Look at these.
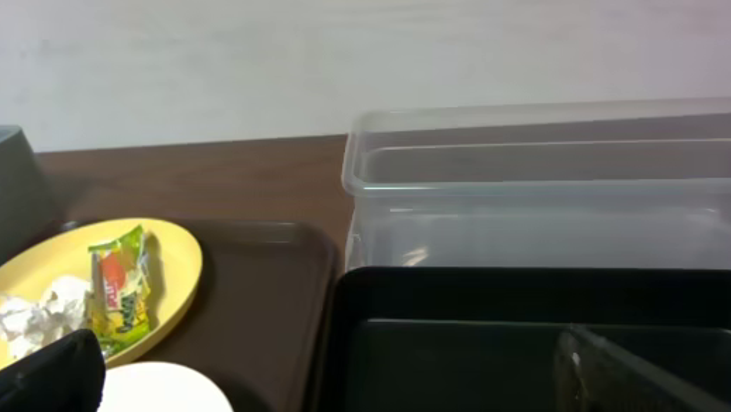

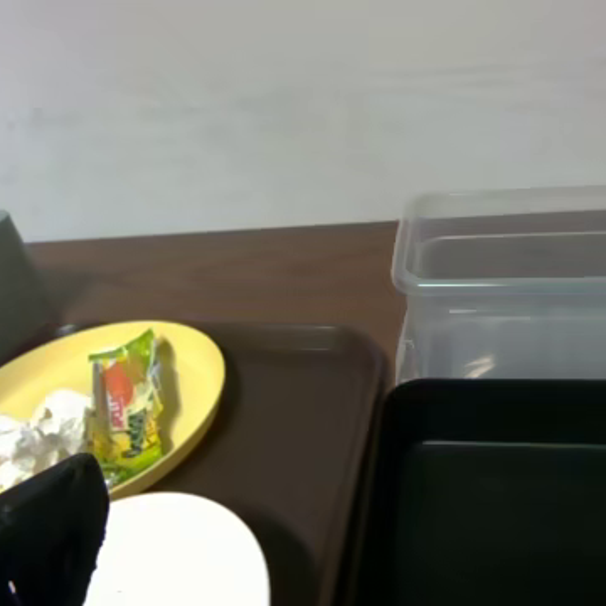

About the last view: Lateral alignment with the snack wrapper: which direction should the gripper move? left
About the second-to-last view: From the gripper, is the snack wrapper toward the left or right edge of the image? left
